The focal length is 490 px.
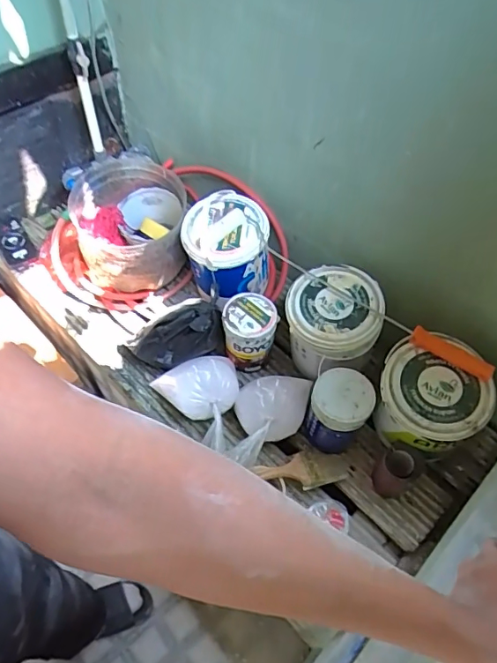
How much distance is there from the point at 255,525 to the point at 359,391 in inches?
25.37

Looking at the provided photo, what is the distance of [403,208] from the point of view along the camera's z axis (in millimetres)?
947

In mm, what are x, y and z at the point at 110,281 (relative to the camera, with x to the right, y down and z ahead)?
(-308, -111, 1094)

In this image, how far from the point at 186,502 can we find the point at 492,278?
0.751 meters

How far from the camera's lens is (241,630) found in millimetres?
1264

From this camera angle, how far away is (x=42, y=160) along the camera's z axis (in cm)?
117.9

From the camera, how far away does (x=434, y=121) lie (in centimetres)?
75.3

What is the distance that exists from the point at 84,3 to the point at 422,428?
1029 mm

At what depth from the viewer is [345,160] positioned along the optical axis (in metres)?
0.911

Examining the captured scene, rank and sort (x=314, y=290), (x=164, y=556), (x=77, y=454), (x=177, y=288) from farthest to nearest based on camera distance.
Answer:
(x=177, y=288) → (x=314, y=290) → (x=164, y=556) → (x=77, y=454)

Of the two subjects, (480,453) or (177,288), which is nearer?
(480,453)

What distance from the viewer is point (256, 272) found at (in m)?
1.072

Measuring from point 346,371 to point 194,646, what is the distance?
0.871m

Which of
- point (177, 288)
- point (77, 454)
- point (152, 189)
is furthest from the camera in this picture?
point (177, 288)

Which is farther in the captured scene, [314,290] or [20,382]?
[314,290]

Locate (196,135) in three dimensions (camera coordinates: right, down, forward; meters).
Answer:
(-0.123, -0.461, 1.153)

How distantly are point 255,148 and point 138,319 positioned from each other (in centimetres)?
46.0

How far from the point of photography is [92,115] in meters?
1.131

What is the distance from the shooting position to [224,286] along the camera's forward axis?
106.3 cm

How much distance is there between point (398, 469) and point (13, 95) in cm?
105.2

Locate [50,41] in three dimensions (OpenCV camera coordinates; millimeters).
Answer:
(-394, -576, 976)

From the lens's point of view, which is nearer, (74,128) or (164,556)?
(164,556)

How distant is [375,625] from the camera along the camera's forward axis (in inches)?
11.15
